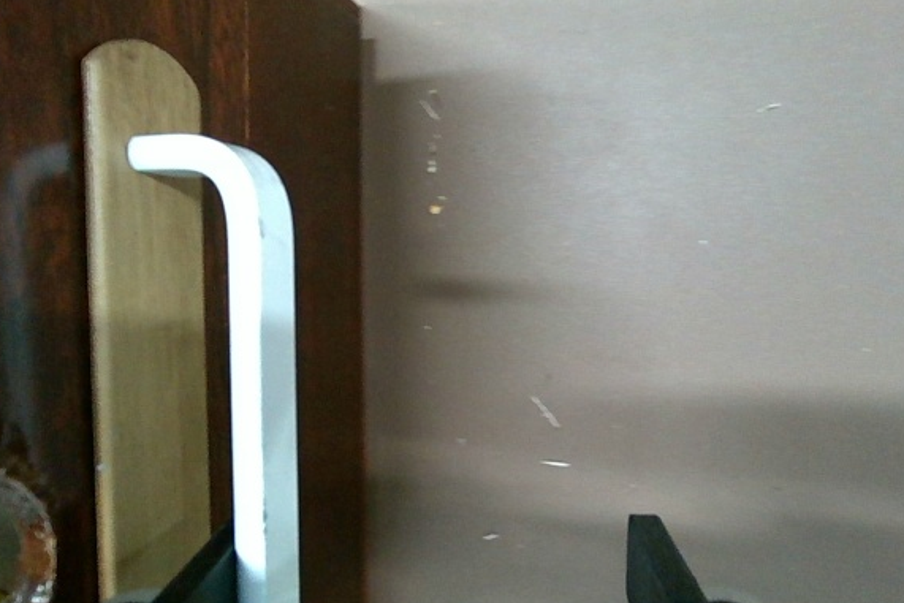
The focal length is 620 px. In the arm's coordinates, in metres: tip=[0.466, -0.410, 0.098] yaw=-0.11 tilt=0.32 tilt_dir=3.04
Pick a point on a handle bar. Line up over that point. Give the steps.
Handle bar: at (265, 388)
Spot straight below the gripper: (542, 419)
Error right in the image ≈ -0.020 m
Error up in the image ≈ 0.048 m
Image right, in the arm's axes = (cos(yaw), sin(yaw)) = (cos(-0.11), sin(-0.11)) = (0.994, -0.110)
Image up, in the arm's axes = (-sin(yaw), cos(yaw)) = (0.110, 0.994)
Move = error right * image right + error up * image up = -0.020 * (0.994, -0.110) + 0.048 * (0.110, 0.994) = (-0.015, 0.050) m
Goal = tip + move = (0.466, -0.410) + (-0.015, 0.050) = (0.451, -0.360) m
Distance to move = sqrt((-0.015)^2 + 0.050^2) = 0.052 m
Lined up to begin with (within 0.02 m)? 0.052 >= 0.02, so no
